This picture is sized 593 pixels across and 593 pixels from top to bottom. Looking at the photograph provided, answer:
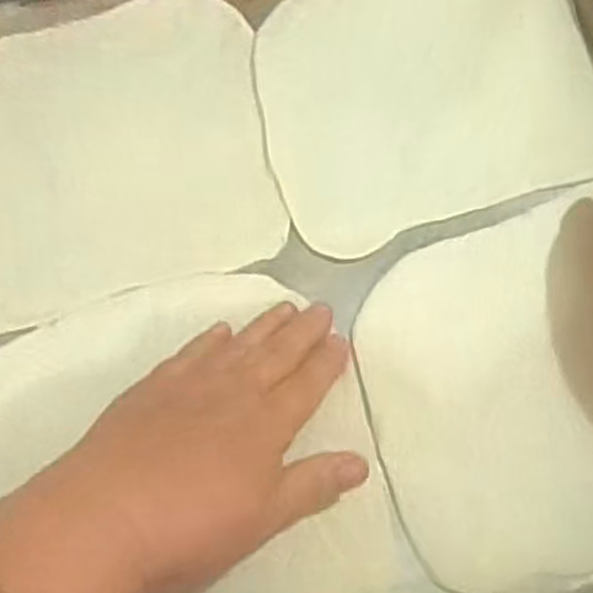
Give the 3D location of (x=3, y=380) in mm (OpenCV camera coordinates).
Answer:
(-142, 44, 426)

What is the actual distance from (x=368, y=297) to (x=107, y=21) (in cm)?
23.2

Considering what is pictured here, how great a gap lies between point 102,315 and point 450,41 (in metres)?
0.250

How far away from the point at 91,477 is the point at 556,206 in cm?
27.0

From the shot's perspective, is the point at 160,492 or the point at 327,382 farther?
the point at 327,382

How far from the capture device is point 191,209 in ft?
1.490

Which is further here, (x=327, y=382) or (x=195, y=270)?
(x=195, y=270)

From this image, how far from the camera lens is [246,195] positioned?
45.5 centimetres

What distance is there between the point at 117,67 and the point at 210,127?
0.231 feet

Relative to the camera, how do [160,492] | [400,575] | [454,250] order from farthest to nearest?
[454,250] → [400,575] → [160,492]

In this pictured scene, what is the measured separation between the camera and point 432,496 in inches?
14.72

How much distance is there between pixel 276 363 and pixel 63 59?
245 mm

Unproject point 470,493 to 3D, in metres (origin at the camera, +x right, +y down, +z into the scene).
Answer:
(0.083, 0.094, 0.373)

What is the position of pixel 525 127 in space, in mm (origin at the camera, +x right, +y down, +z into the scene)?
(128, -92, 455)

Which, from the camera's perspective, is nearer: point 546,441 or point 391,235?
point 546,441

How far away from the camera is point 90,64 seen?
50.8 centimetres

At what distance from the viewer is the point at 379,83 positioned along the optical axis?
483mm

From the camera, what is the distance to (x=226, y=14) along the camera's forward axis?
51.1 centimetres

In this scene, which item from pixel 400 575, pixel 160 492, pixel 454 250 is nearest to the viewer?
pixel 160 492

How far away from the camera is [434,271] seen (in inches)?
16.73

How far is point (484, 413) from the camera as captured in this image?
38.8 cm

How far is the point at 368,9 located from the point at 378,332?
204 millimetres

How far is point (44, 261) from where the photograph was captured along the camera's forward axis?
1.474ft
